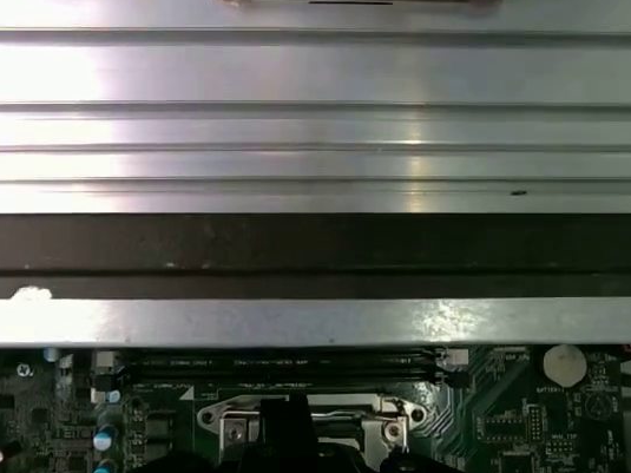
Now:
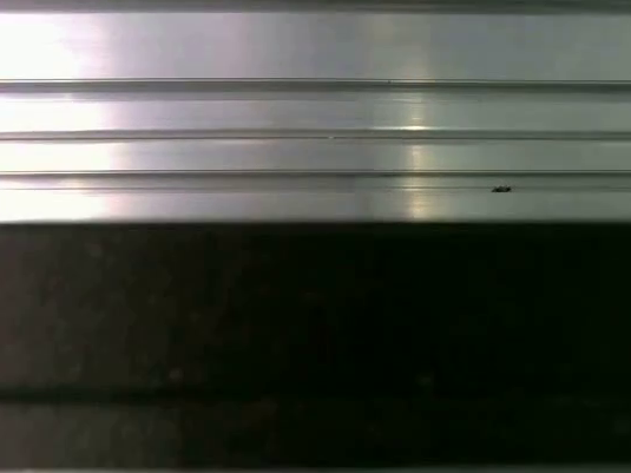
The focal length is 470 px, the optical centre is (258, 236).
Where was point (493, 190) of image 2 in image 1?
[511, 193]
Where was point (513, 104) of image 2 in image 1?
[528, 122]
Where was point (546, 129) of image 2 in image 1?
[555, 143]
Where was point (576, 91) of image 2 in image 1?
[579, 112]
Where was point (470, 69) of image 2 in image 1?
[493, 93]
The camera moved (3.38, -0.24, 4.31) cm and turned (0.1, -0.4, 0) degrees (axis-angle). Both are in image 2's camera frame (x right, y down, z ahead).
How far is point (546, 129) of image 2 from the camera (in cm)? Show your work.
Match in image 1: (555, 143)
Lens distortion: small
With the camera's turn undone = (555, 143) rotated by (-0.1, 0.4, 0) degrees = (560, 143)
Disparity in x = 560 - 546 = 14 px
Pixels from centre = 560 - 258 = 302 px
Depth = (focal length * move right - pixels from centre * move ahead) / disparity = (470 * 3.38 - 302 * 4.31) / 14 = (1588.6 - 1301.62) / 14 = 286.98 / 14 = 20.5 cm
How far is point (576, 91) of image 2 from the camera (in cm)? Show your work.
Match in image 1: (579, 112)
Lens distortion: small
With the camera's turn undone = (579, 112) rotated by (-0.1, 0.4, 0) degrees = (584, 112)
Disparity in y = 112 - 91 = 21 px
Pixels from centre = 112 - 236 = -124 px
Depth = (focal length * move down - pixels from centre * move ahead) / disparity = (470 * (-0.24) - (-124) * 4.31) / 21 = (-112.8 - (-534.44)) / 21 = 421.64 / 21 = 20.1 cm
